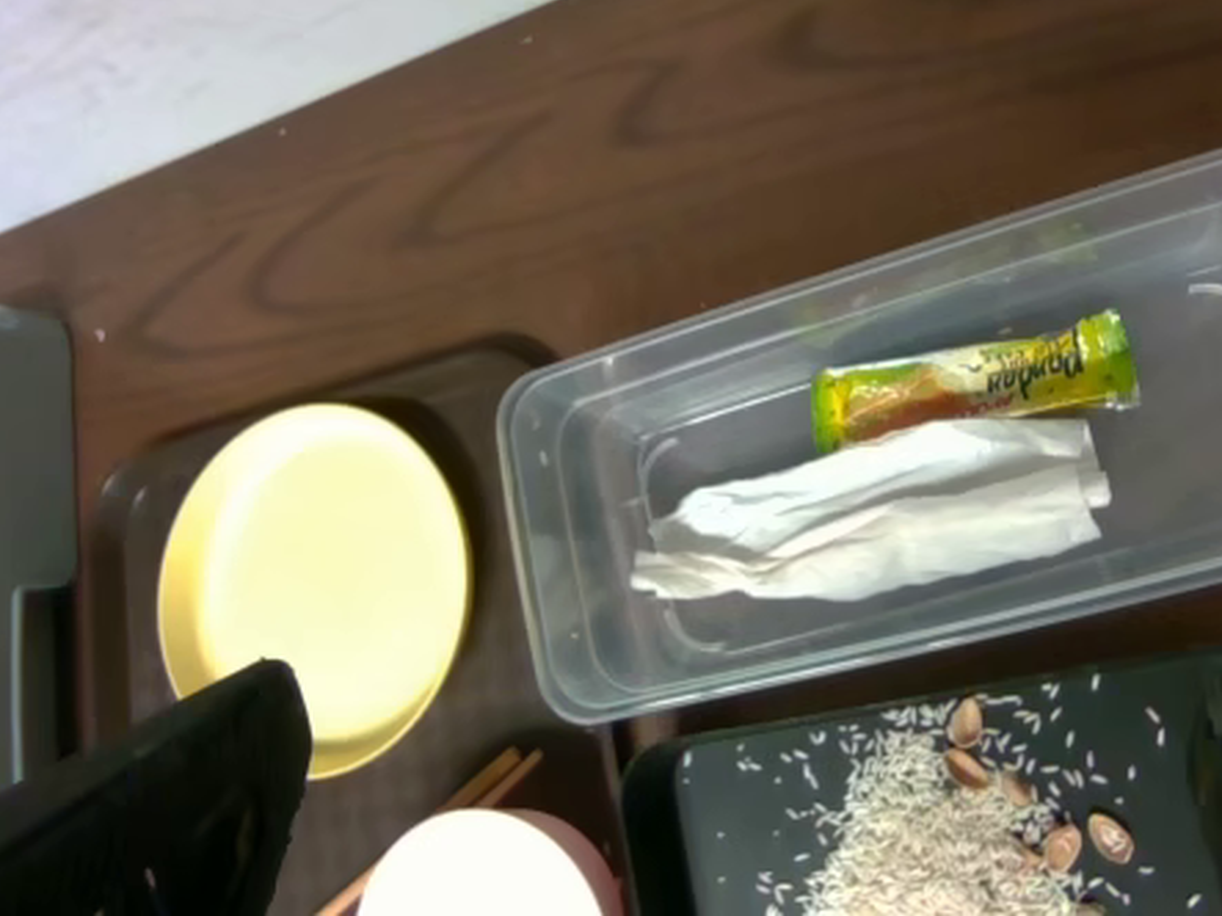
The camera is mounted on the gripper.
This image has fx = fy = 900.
Which way should the yellow-green wrapper slide to get farther from the centre of the photo, left or right? Answer: Right.
If this picture were projected onto a translucent screen, which side would the yellow plate @ (318, 553) be on for someone watching from behind it: left or right? Answer: Right.
To put the yellow plate @ (318, 553) at the image centre by sliding the object itself, should it move left or right? Answer: Right.
